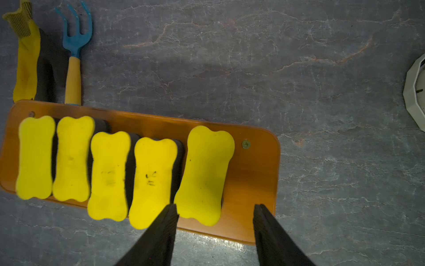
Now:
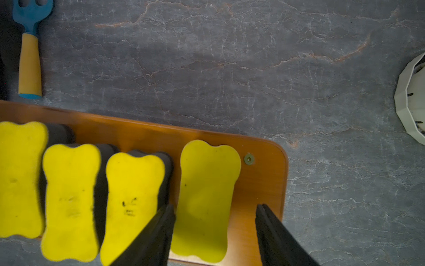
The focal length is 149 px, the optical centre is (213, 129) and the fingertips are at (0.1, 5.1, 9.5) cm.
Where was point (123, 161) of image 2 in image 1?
[146, 143]
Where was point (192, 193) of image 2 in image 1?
[195, 167]
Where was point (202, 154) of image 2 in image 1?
[204, 137]
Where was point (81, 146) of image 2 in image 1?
[117, 133]
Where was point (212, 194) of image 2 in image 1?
[212, 168]
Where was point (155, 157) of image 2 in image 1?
[170, 140]
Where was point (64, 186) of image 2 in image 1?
[105, 162]
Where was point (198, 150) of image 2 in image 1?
[201, 133]
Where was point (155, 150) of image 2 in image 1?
[170, 138]
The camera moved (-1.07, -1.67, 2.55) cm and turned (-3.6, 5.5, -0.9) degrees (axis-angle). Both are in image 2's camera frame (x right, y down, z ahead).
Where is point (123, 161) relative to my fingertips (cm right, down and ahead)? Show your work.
Match in image 1: (146, 143)
Lens distortion: small
Without the rotation = (146, 143) rotated by (3.6, -5.5, 0.9) degrees = (128, 133)
Parallax in y = 133 - 161 = -28 px
Pixels from centre = 133 - 129 = 4 px
Depth = (focal length * move down - pixels from centre * move ahead) / parallax = (149 * (-1.67) - 4 * 2.55) / (-28) = (-248.83 - 10.2) / (-28) = -259.03 / (-28) = 9.3 cm
Right of the camera ~ -5.6 cm
Down from the camera ~ 1.8 cm
From the fingertips = (right, down, depth) - fingertips = (-5.6, 1.8, 9.3) - (0.1, 5.1, 9.5) = (-5.7, -3.3, -0.2) cm
Between the fingers? no
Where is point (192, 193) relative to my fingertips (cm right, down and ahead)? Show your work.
Match in image 1: (195, 167)
Lens distortion: small
Without the rotation = (195, 167) rotated by (3.6, -5.5, 0.9) degrees = (180, 157)
Parallax in y = 157 - 193 = -36 px
Pixels from centre = 157 - 129 = 28 px
Depth = (focal length * move down - pixels from centre * move ahead) / parallax = (149 * (-1.67) - 28 * 2.55) / (-36) = (-248.83 - 71.4) / (-36) = -320.23 / (-36) = 8.9 cm
Right of the camera ~ -1.2 cm
Down from the camera ~ 3.5 cm
From the fingertips = (right, down, depth) - fingertips = (-1.2, 3.5, 8.9) - (0.1, 5.1, 9.5) = (-1.3, -1.6, -0.6) cm
Between the fingers? maybe
